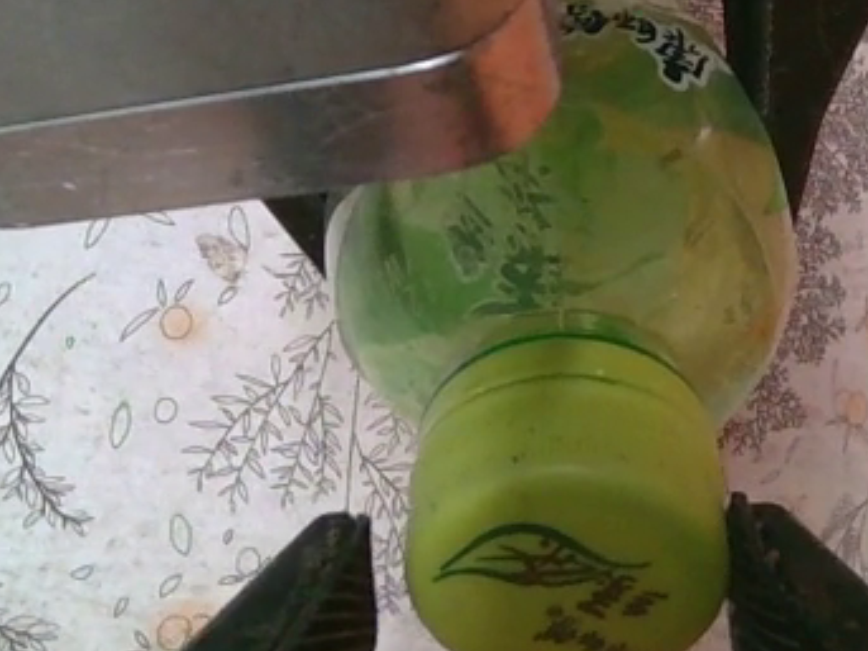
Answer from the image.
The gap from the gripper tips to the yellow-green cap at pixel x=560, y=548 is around 0.5 in.
